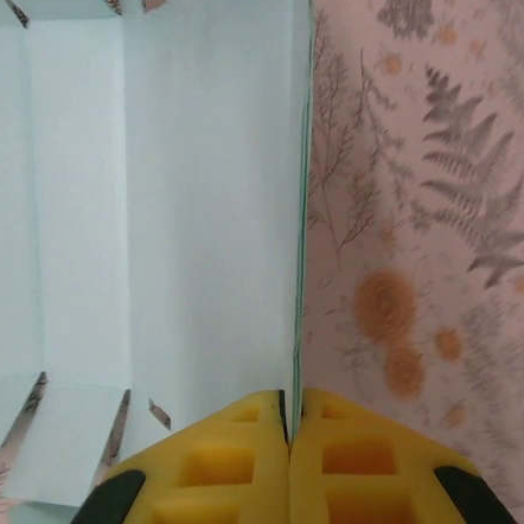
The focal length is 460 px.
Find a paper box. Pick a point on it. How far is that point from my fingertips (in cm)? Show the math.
Where the fingertips would meet: pixel (287, 415), depth ~ 9.3 cm
Paper box: pixel (103, 163), depth ~ 18.6 cm
Forward = object depth - fingertip depth = 18.6 - 9.3 = 9.3 cm
Right of the fingertips ~ -7.3 cm
Down from the fingertips ~ -6.6 cm
Straight-line distance = sqrt(forward**2 + right**2 + down**2) = sqrt(9.3**2 + (-7.3)**2 + (-6.6)**2) = 13.5 cm
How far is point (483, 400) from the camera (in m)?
0.307
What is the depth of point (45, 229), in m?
0.189
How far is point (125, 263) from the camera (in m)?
0.190
